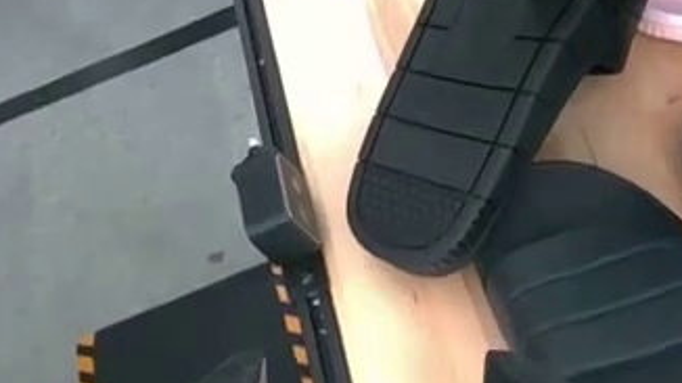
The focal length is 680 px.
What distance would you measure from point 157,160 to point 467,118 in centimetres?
127.9

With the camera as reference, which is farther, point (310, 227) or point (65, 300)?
point (65, 300)

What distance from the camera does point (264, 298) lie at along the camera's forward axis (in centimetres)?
124.7

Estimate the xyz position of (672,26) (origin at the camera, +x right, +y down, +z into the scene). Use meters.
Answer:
(0.176, -0.087, 0.375)

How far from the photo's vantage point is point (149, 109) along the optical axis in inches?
62.76

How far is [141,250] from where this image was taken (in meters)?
1.414

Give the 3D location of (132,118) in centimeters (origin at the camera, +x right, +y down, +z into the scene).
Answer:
(-48.2, -16.7, 159.8)

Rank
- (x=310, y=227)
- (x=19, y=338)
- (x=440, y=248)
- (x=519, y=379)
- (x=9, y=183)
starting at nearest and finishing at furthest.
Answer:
1. (x=519, y=379)
2. (x=440, y=248)
3. (x=310, y=227)
4. (x=19, y=338)
5. (x=9, y=183)

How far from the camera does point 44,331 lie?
138.5 cm

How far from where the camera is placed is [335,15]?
456mm

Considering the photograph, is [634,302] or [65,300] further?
[65,300]

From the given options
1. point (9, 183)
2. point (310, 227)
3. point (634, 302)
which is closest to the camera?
point (634, 302)

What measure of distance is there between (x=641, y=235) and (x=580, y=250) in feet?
0.080

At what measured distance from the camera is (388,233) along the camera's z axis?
327 millimetres

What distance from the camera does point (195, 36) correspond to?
166.0 cm

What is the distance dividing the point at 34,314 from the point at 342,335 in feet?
4.116

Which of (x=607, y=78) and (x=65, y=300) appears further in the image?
(x=65, y=300)

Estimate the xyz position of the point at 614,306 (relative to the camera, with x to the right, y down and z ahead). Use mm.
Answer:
(107, 45, 267)

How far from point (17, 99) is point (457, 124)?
1679 mm

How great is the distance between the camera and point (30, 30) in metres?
1.855

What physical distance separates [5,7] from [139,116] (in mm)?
669

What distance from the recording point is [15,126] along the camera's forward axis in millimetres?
1697

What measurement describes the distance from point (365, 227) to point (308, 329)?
0.222ft
